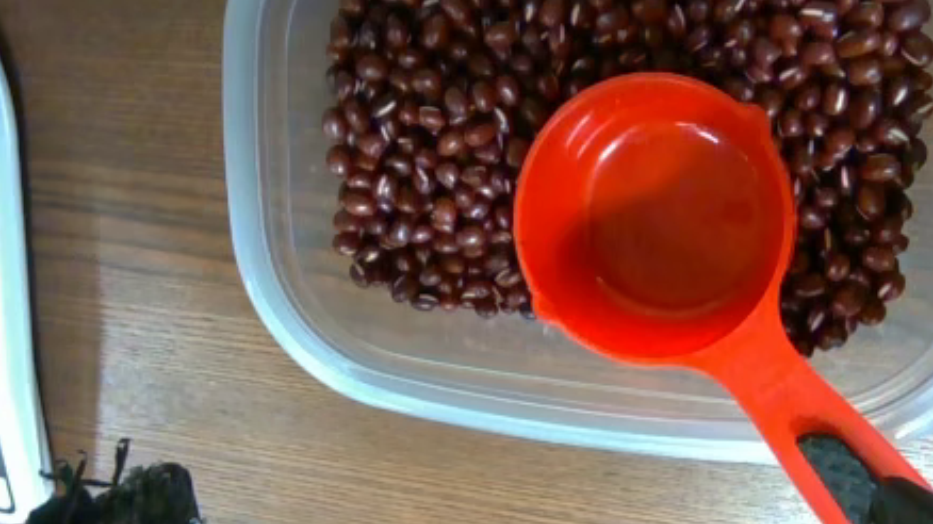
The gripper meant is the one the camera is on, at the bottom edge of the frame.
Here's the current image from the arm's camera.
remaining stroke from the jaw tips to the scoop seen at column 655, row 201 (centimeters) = 7.4
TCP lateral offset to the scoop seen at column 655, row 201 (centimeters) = 2.6 right
